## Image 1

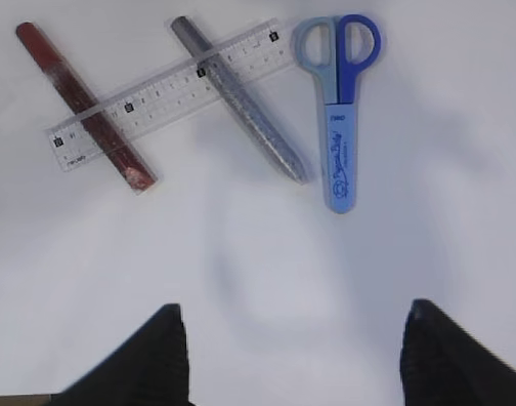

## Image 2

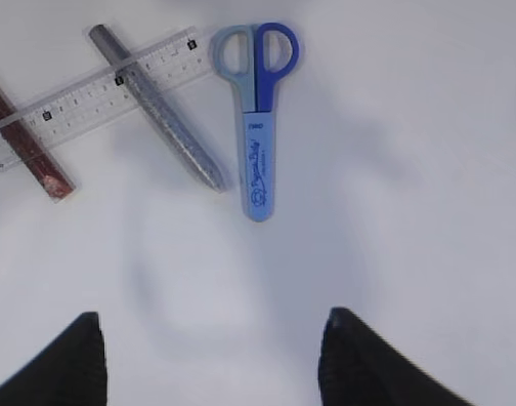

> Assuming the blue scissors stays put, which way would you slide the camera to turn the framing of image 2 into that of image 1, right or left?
Left.
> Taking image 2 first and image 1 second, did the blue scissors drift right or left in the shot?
Right.
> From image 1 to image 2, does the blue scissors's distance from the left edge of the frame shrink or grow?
Shrink.
